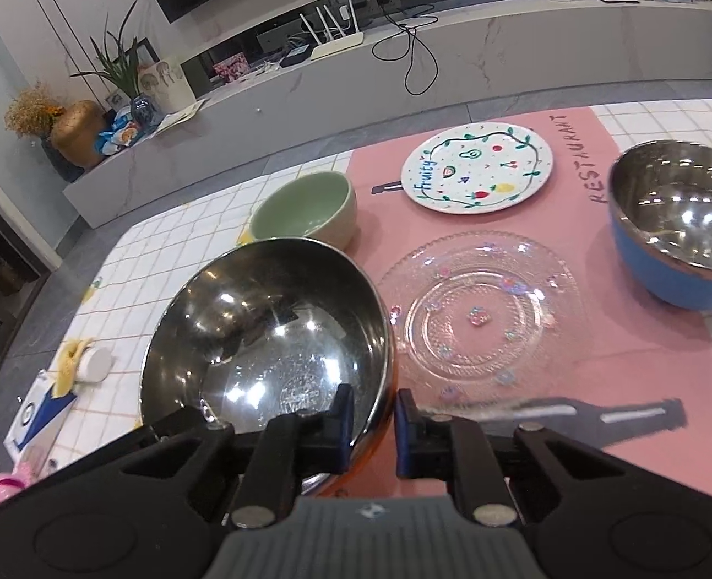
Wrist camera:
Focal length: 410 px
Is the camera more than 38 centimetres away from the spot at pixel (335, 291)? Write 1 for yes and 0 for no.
0
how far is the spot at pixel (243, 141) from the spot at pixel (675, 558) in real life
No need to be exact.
162 centimetres
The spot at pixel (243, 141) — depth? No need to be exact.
146 centimetres
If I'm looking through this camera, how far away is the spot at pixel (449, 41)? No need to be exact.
110 centimetres
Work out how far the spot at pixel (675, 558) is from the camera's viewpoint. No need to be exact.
3 centimetres
